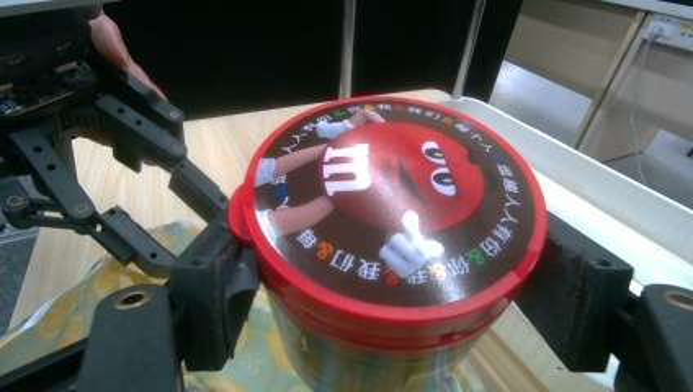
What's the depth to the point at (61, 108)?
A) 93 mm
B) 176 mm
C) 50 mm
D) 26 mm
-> B
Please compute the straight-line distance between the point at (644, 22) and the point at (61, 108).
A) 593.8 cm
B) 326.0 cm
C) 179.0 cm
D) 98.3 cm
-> C
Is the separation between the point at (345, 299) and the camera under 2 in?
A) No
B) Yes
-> A
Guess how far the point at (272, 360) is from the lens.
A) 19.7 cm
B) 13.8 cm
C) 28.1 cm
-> A
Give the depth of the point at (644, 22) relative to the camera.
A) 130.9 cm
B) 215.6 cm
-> A
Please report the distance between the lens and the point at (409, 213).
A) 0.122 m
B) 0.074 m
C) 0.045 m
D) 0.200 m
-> B
